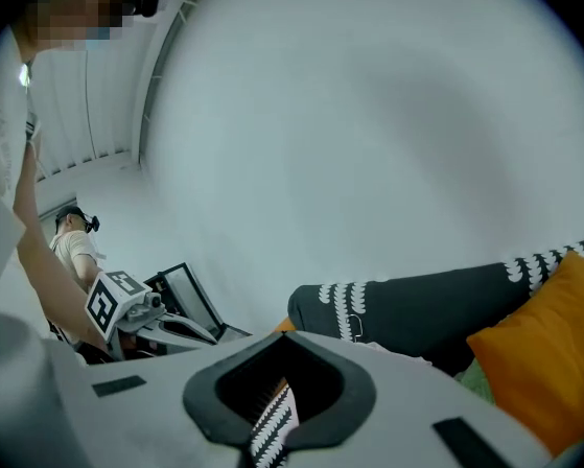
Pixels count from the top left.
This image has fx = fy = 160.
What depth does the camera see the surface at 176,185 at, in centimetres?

135.3 cm

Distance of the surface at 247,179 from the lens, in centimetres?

80.6 cm

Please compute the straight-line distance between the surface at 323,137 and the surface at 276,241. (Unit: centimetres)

49.9 cm

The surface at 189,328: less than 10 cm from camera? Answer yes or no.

No

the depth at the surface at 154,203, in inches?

61.5 in

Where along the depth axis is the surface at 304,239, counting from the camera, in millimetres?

677 mm

